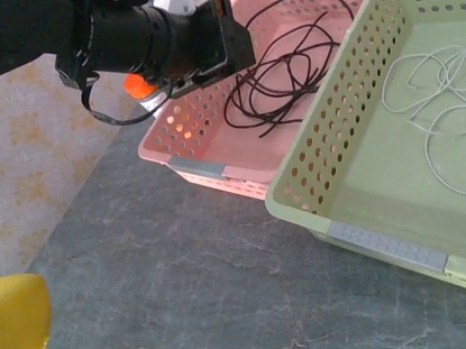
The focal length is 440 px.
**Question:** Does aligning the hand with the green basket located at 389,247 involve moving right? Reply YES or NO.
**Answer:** YES

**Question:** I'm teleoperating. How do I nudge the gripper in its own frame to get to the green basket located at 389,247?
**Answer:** 73 mm to the right / 109 mm down / 142 mm forward

